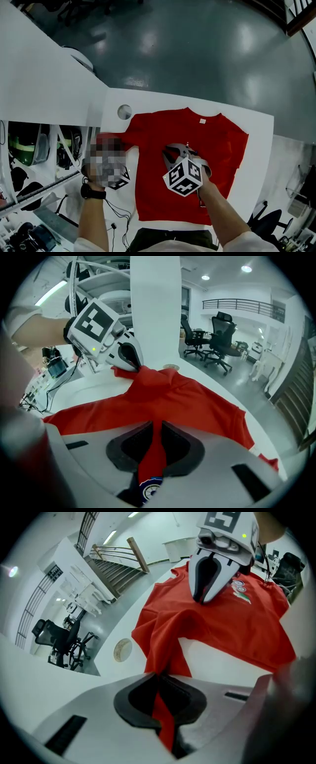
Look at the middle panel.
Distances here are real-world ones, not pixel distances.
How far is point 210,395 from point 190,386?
0.162 feet

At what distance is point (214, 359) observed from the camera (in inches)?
52.79

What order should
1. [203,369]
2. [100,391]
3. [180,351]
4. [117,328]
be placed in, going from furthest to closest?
1. [180,351]
2. [203,369]
3. [100,391]
4. [117,328]

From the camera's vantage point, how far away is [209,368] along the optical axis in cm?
125.8

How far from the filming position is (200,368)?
1.280 metres

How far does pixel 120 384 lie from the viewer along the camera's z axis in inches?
7.69

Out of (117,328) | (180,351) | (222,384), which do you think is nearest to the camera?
(117,328)

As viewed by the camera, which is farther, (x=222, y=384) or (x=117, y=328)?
(x=222, y=384)

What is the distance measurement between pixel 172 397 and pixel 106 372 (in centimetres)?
25.9

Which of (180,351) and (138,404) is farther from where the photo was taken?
(180,351)

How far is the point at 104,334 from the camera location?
97 millimetres

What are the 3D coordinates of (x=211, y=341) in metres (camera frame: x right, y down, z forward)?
(0.994, -0.799, 1.088)

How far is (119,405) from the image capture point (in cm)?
13.2

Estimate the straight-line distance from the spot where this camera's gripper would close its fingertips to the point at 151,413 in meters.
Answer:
0.018

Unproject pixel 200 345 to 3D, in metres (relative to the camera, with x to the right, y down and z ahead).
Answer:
(1.054, -0.965, 1.562)

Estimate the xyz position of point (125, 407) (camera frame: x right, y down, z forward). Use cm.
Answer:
(-6.2, 4.3, 13.1)

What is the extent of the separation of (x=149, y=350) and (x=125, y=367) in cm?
26.6

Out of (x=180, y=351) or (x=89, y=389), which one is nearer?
(x=89, y=389)

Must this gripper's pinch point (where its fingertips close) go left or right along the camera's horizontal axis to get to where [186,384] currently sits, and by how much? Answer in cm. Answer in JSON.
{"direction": "right", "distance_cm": 7.3}

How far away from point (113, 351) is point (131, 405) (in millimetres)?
126

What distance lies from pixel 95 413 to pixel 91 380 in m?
0.177

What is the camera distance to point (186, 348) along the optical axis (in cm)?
231.0

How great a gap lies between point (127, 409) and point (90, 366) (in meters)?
0.670

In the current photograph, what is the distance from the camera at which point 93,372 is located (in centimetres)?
54.1

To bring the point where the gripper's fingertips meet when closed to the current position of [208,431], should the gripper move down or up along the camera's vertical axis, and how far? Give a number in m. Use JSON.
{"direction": "down", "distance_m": 0.025}

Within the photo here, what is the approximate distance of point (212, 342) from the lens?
41.97 inches

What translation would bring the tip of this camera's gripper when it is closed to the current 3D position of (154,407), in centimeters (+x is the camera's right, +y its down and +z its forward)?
(0.0, -1.1, 2.7)
